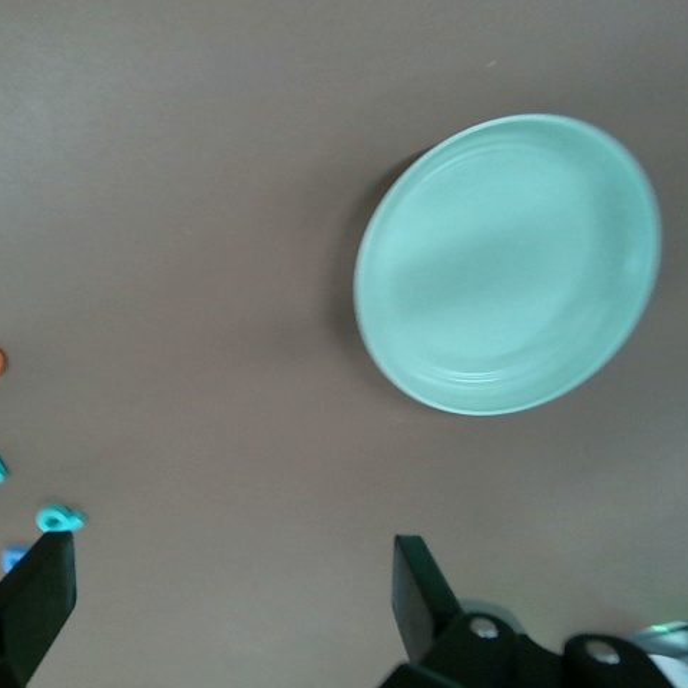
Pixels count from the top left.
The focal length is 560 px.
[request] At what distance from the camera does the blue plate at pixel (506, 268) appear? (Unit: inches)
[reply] about 14.9 inches
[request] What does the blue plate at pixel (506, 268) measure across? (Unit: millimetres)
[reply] about 200 millimetres
